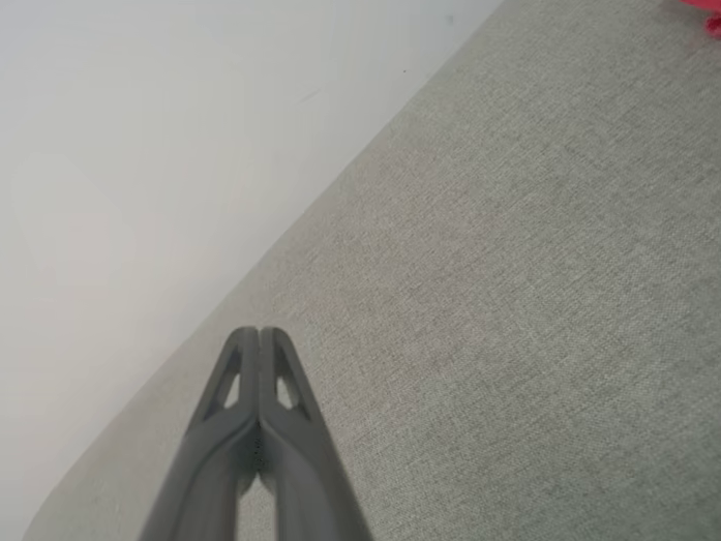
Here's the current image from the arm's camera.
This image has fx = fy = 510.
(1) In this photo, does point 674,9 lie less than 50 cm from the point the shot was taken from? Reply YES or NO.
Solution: YES
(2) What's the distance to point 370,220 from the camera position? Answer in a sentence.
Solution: The distance between the lens and point 370,220 is 33.9 cm.
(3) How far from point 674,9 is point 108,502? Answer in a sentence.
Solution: The vector from point 108,502 to point 674,9 has a length of 51.9 cm.
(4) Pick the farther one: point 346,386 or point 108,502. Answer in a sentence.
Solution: In this photo, of point 346,386 and point 108,502, the more distant one is point 108,502.
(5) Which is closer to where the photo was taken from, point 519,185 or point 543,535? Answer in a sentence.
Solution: From the camera's viewpoint, the closer of point 519,185 and point 543,535 is point 543,535.
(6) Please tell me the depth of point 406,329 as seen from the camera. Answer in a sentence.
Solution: Point 406,329 lies at roughly 25.8 cm from the camera.
